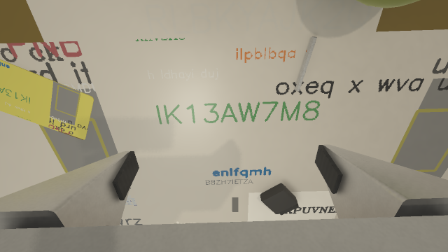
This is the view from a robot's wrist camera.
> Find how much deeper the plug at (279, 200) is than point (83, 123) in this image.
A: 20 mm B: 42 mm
B
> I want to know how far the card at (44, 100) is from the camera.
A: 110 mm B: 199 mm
B
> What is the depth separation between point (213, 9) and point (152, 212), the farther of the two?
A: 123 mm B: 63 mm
A
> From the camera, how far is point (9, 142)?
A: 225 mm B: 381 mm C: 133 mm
A
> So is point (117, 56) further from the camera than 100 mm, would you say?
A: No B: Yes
B
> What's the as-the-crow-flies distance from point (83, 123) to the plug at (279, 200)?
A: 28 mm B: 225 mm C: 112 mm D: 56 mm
B
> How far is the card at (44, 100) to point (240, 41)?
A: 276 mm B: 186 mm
B
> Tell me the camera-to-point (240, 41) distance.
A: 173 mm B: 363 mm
A
